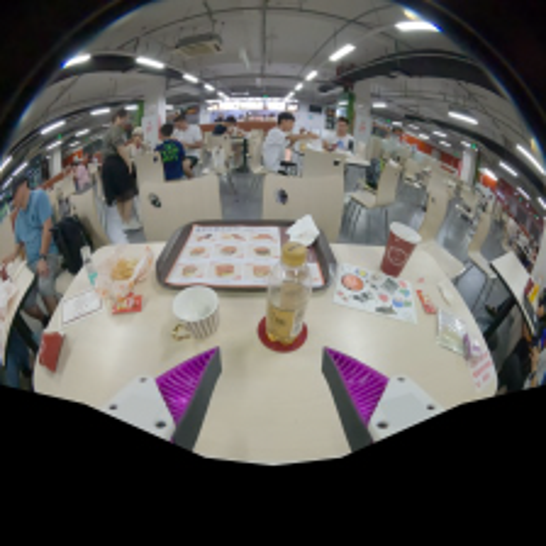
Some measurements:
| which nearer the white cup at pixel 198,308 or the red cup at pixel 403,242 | The white cup |
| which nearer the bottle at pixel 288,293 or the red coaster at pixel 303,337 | The bottle |
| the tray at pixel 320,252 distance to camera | 53 centimetres |
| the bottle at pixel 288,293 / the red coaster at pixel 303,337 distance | 14 centimetres |
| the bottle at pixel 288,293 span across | 5 centimetres |
